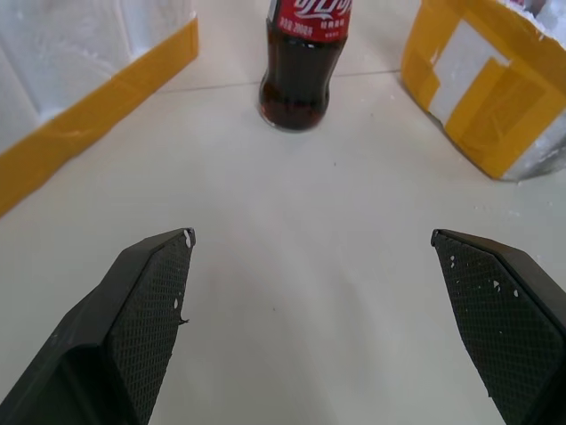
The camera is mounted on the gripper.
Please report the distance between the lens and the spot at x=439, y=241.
Around 10 centimeters.
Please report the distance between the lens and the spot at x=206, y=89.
Around 30 centimeters.
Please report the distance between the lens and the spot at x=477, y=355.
Around 8 centimeters.
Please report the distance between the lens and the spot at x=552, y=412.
Around 6 centimeters.
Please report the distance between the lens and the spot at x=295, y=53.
Around 23 centimeters.
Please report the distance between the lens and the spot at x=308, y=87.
Around 26 centimeters.
